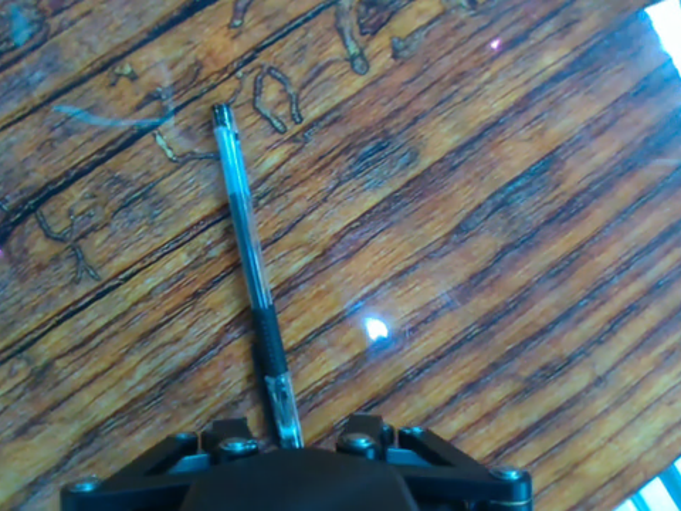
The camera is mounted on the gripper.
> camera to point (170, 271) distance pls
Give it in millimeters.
261 mm
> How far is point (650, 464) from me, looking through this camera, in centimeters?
31.3 cm
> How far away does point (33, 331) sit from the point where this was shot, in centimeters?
25.6 cm
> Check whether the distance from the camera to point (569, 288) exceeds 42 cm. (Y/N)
N
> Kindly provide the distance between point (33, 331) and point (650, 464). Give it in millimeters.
285 mm
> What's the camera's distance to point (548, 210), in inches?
11.2 in
